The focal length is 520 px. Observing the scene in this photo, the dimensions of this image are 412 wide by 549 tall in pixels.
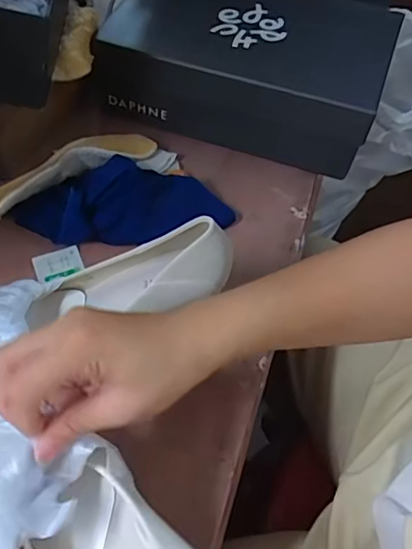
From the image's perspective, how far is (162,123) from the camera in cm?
58.9

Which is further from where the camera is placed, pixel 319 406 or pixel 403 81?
pixel 403 81

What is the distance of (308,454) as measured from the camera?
63.2 centimetres

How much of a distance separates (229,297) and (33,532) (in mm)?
172

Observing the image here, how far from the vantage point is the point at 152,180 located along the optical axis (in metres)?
0.525

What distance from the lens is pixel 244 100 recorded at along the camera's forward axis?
0.523 meters

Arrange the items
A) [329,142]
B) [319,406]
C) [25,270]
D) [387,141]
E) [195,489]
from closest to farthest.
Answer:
1. [195,489]
2. [25,270]
3. [329,142]
4. [319,406]
5. [387,141]

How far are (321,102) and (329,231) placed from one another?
0.488 m

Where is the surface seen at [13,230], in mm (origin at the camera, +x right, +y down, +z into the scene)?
(-190, -43, 498)

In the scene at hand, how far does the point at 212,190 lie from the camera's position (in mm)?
542

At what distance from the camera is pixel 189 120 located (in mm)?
569

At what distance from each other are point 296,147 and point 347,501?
339 millimetres

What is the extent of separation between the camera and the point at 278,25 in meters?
0.563

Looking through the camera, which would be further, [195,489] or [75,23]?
[75,23]

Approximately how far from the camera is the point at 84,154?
0.517m

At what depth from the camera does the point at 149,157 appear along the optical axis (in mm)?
553

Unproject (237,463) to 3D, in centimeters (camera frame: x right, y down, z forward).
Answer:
(2.3, 14.5, 40.4)

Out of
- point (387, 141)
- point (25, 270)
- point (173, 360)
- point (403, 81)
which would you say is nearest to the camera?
point (173, 360)

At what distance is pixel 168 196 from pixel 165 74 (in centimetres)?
12.3

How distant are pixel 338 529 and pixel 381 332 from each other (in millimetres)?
181

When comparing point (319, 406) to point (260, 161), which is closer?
point (260, 161)

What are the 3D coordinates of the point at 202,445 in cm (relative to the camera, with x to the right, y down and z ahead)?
(-0.3, 13.7, 42.0)

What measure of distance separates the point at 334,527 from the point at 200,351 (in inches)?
9.45
